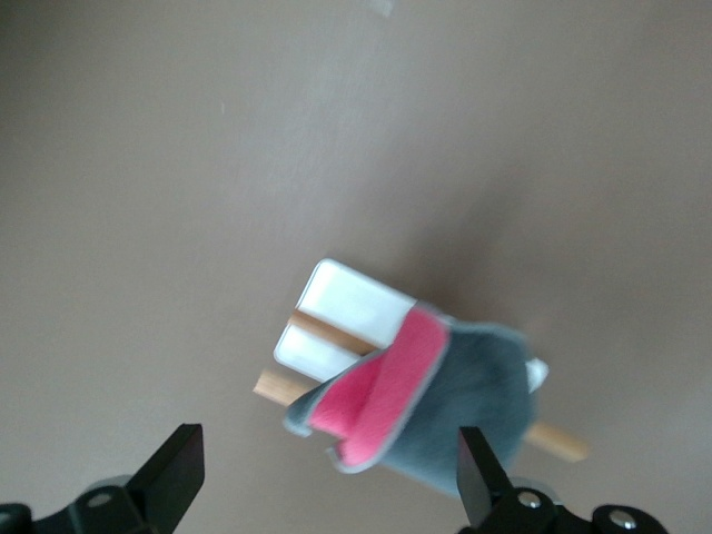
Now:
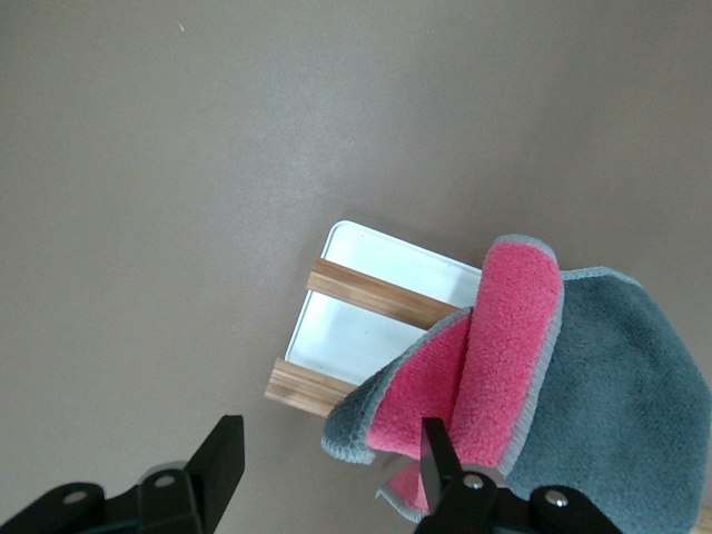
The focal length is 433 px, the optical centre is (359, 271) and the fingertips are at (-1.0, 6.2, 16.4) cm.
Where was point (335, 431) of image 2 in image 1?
[291, 416]
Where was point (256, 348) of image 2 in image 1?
[254, 351]
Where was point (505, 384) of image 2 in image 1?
[392, 401]
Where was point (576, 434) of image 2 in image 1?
[436, 432]
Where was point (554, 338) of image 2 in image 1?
[431, 376]
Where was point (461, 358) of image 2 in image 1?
[372, 381]
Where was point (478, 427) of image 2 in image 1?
[371, 424]
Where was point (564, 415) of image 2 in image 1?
[431, 421]
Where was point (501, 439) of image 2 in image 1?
[383, 432]
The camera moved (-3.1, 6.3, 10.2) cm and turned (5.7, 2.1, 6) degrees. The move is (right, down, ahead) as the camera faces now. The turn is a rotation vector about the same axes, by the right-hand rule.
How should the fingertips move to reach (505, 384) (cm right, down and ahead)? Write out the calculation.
Same point in image 1: (392, 401)
Lens distortion: small
With the camera's turn undone = (392, 401) rotated by (-5.7, -2.1, -6) degrees = (393, 446)
Parallax in x = 393 - 505 = -112 px
Pixels from centre = 393 - 359 = 34 px
Depth = (focal length × move right - pixels from centre × move ahead) / parallax = (433 × (-3.1) - 34 × 10.2) / (-112) = (-1342.3 - 346.8) / (-112) = -1689.1 / (-112) = 15.1 cm
Right of the camera = (x - centre x) × depth / focal length = (505 - 359) × 15.1 / 433 = 5.1 cm
Down from the camera = (y - centre y) × depth / focal length = (384 - 271) × 15.1 / 433 = 3.9 cm
Offset = (right, down, depth) - fingertips = (5.1, 3.9, 15.1) - (-1.0, 6.2, 16.4) = (6.1, -2.3, -1.3) cm
If I closed now, would that point be between the fingertips? no
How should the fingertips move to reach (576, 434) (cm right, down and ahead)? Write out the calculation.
Same point in image 1: (436, 432)
Lens distortion: small
With the camera's turn undone = (436, 432) rotated by (-5.7, -2.1, -6) degrees = (442, 473)
Parallax in x = 442 - 576 = -134 px
Pixels from centre = 442 - 359 = 83 px
Depth = (focal length × move right - pixels from centre × move ahead) / parallax = (433 × (-3.1) - 83 × 10.2) / (-134) = (-1342.3 - 846.6) / (-134) = -2188.9 / (-134) = 16.3 cm
Right of the camera = (x - centre x) × depth / focal length = (576 - 359) × 16.3 / 433 = 8.2 cm
Down from the camera = (y - centre y) × depth / focal length = (434 - 271) × 16.3 / 433 = 6.1 cm
Offset = (right, down, depth) - fingertips = (8.2, 6.1, 16.3) - (-1.0, 6.2, 16.4) = (9.2, -0.1, -0.1) cm
If I closed now, would that point be between the fingertips? no
